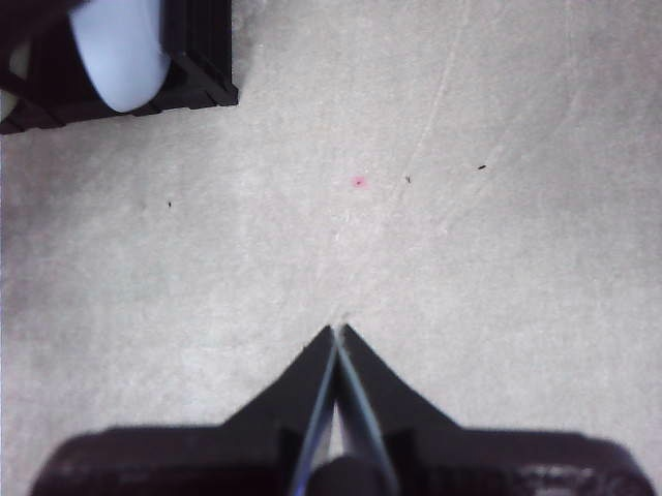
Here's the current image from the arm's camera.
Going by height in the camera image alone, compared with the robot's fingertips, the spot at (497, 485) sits lower.
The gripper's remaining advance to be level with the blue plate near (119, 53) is 17.3 centimetres.
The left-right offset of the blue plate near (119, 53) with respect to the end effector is 12.4 centimetres left.
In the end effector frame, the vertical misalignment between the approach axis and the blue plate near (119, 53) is 7.9 centimetres up.
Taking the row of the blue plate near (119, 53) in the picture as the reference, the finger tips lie below it.
